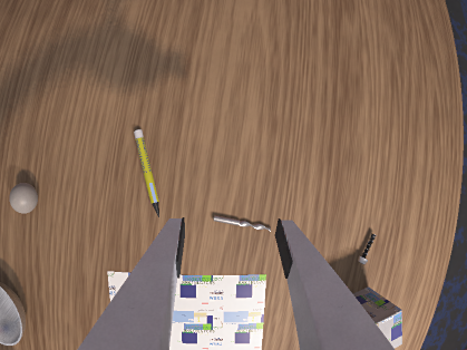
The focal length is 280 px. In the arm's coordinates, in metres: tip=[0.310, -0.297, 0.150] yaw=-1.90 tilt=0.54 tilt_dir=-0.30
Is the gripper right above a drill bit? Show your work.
Drill bit: at (240, 223)
Where the gripper would land: (222, 200)
Offset right in the image ~ 0.022 m
Offset up in the image ~ -0.027 m
Image right, in the arm's axes = (cos(yaw), sin(yaw)) = (cos(-1.90), sin(-1.90)) = (-0.323, -0.946)
Image up, in the arm's axes = (-sin(yaw), cos(yaw)) = (0.946, -0.323)
Move = offset right * image right + offset up * image up = 0.022 * (-0.323, -0.946) + (-0.027) * (0.946, -0.323) = (-0.033, -0.012) m
Target = tip + move = (0.310, -0.297) + (-0.033, -0.012) = (0.277, -0.309) m
Distance to move = sqrt((-0.033)**2 + (-0.012)**2) = 0.035 m
Lined up (within 0.02 m)? 0.035 >= 0.02, so no
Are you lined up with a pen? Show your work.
Pen: at (147, 169)
Where the gripper would land: (222, 200)
Offset right in the image ~ -0.091 m
Offset up in the image ~ 0.035 m
Image right, in the arm's axes = (cos(yaw), sin(yaw)) = (cos(-1.90), sin(-1.90)) = (-0.323, -0.946)
Image up, in the arm's axes = (-sin(yaw), cos(yaw)) = (0.946, -0.323)
Move = offset right * image right + offset up * image up = -0.091 * (-0.323, -0.946) + 0.035 * (0.946, -0.323) = (0.063, 0.075) m
Target = tip + move = (0.310, -0.297) + (0.063, 0.075) = (0.373, -0.222) m
Distance to move = sqrt(0.063**2 + 0.075**2) = 0.098 m
Lined up (within 0.02 m)? 0.098 >= 0.02, so no
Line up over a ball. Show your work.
Ball: at (23, 197)
Where the gripper would land: (222, 200)
Offset right in the image ~ -0.258 m
Offset up in the image ~ -0.002 m
Image right, in the arm's axes = (cos(yaw), sin(yaw)) = (cos(-1.90), sin(-1.90)) = (-0.323, -0.946)
Image up, in the arm's axes = (-sin(yaw), cos(yaw)) = (0.946, -0.323)
Move = offset right * image right + offset up * image up = -0.258 * (-0.323, -0.946) + (-0.002) * (0.946, -0.323) = (0.081, 0.245) m
Target = tip + move = (0.310, -0.297) + (0.081, 0.245) = (0.391, -0.052) m
Distance to move = sqrt(0.081**2 + 0.245**2) = 0.258 m
Already lined up (within 0.02 m)? 0.258 >= 0.02, so no
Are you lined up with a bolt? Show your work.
Bolt: at (367, 250)
Where the gripper would land: (222, 200)
Offset right in the image ~ 0.198 m
Offset up in the image ~ -0.064 m
Image right, in the arm's axes = (cos(yaw), sin(yaw)) = (cos(-1.90), sin(-1.90)) = (-0.323, -0.946)
Image up, in the arm's axes = (-sin(yaw), cos(yaw)) = (0.946, -0.323)
Move = offset right * image right + offset up * image up = 0.198 * (-0.323, -0.946) + (-0.064) * (0.946, -0.323) = (-0.124, -0.167) m
Target = tip + move = (0.310, -0.297) + (-0.124, -0.167) = (0.186, -0.464) m
Distance to move = sqrt((-0.124)**2 + (-0.167)**2) = 0.208 m
Lined up (within 0.02 m)? 0.208 >= 0.02, so no
